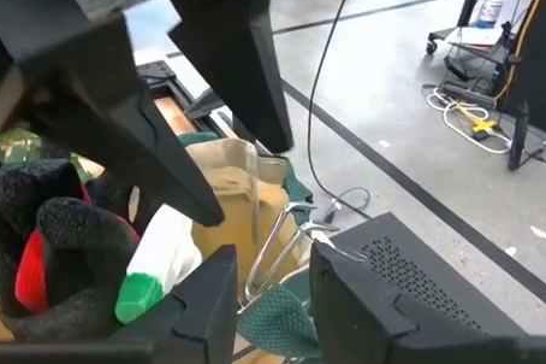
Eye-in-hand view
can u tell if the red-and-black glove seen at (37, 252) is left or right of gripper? left
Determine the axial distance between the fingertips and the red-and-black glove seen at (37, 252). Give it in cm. 4.2
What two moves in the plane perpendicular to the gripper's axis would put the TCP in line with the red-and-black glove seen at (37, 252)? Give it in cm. left 9.1 / down 2.2
